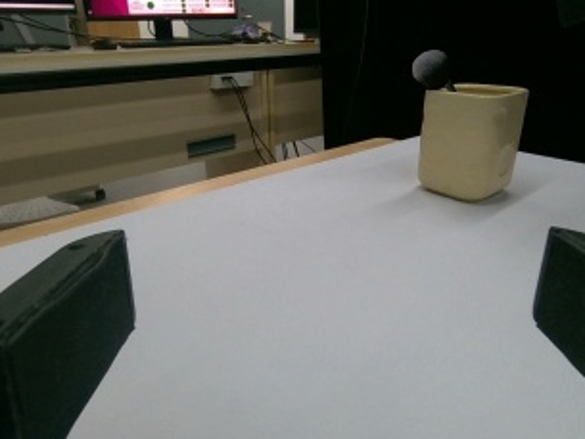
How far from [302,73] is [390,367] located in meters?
1.637

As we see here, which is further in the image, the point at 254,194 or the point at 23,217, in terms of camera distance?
the point at 23,217

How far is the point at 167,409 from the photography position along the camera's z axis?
0.660 feet

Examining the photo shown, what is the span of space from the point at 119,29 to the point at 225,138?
101.4 centimetres

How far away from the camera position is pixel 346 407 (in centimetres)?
20.1

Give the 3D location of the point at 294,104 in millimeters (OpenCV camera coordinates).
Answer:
(8, -481, 1741)

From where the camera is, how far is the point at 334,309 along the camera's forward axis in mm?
272

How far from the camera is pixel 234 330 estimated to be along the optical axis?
25.5cm

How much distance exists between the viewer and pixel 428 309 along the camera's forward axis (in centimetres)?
27.0

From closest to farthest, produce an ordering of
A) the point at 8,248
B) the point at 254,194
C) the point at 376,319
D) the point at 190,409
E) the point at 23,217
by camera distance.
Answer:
the point at 190,409 → the point at 376,319 → the point at 8,248 → the point at 254,194 → the point at 23,217

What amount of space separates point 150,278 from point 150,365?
0.092 m

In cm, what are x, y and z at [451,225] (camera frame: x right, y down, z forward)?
(14.7, 0.5, 38.5)

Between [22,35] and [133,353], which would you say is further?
[22,35]

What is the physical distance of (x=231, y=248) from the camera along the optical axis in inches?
13.92

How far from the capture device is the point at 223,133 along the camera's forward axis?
1.612m

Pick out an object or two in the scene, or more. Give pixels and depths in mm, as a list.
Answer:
- holder (468, 140): 406 mm

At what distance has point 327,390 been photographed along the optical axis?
0.211 metres

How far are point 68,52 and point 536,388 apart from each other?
1.368m
